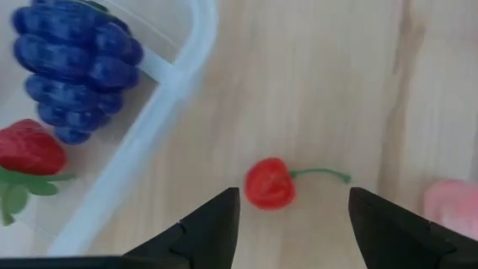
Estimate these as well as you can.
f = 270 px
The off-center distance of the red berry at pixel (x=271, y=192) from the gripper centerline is 1.1 cm left.
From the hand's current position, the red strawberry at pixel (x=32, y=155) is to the left.
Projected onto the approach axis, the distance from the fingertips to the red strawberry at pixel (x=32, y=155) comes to 2.5 cm.
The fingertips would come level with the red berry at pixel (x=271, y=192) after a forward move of 1.9 cm.
